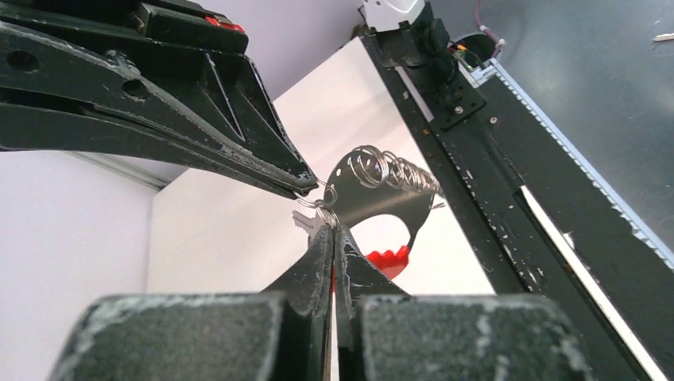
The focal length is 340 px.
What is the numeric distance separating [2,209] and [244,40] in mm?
772

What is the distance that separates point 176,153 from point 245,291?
1.718ft

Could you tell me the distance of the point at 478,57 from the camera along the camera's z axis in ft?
1.737

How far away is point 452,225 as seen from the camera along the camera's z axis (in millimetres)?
461

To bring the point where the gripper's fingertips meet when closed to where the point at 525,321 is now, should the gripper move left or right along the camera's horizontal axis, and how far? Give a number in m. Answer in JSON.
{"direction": "right", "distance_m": 0.019}

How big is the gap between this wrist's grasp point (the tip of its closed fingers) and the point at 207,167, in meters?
0.064

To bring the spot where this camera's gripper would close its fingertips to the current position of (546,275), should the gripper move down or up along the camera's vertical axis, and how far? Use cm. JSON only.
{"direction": "down", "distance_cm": 7.5}

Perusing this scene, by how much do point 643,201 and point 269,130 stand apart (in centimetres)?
39.5

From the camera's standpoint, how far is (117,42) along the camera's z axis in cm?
13.4

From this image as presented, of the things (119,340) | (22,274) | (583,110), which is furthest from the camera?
(22,274)

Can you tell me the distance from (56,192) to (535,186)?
0.931 m

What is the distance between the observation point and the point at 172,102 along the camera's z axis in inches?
5.31

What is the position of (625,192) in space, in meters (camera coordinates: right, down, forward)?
(0.307, 0.001, 0.361)

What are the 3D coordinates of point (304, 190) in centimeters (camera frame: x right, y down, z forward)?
(-1.6, 0.0, 15.7)

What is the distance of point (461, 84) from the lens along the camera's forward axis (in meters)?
0.520

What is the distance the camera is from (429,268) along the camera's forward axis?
455mm

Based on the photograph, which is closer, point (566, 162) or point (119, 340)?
point (119, 340)

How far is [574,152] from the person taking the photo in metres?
0.404

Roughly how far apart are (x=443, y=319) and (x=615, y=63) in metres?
0.534

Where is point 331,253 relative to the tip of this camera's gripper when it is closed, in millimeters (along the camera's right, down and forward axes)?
(-1, 2, -38)

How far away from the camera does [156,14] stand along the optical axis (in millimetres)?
142

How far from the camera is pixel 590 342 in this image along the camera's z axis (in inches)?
13.12

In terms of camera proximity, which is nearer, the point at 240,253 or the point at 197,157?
the point at 197,157

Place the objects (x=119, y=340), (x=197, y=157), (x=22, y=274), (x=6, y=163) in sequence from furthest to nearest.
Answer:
(x=6, y=163), (x=22, y=274), (x=197, y=157), (x=119, y=340)

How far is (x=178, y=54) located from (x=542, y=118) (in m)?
0.444

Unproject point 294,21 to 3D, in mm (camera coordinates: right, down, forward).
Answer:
(-97, -374, 743)

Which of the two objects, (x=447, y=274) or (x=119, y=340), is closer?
(x=119, y=340)
